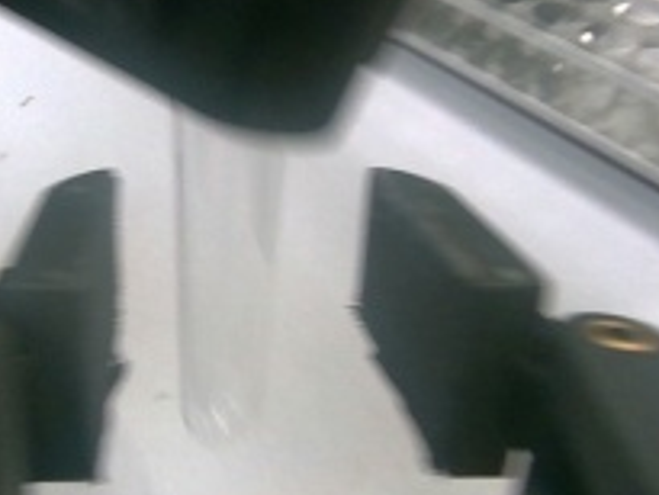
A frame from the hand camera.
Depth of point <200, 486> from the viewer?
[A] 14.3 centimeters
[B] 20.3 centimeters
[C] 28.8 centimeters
B
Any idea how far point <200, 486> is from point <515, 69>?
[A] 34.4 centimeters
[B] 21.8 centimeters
B
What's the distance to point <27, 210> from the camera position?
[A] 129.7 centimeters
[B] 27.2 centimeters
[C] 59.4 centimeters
B
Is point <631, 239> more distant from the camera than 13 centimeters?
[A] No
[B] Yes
B
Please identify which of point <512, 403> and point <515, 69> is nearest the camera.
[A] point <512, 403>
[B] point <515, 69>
A
